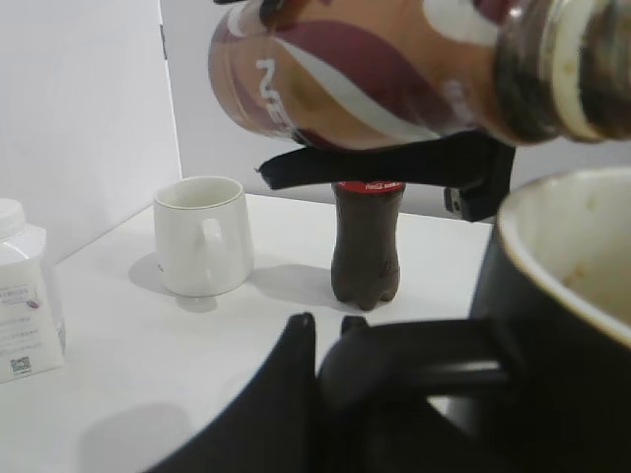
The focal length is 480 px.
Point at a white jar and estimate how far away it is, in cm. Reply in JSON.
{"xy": [23, 286], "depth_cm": 33.1}
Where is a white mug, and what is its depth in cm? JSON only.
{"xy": [202, 236], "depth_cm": 42.4}
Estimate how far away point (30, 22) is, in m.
0.450
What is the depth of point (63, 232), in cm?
51.5
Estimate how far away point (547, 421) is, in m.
0.068
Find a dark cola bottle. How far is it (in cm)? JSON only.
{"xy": [367, 242], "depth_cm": 41.0}
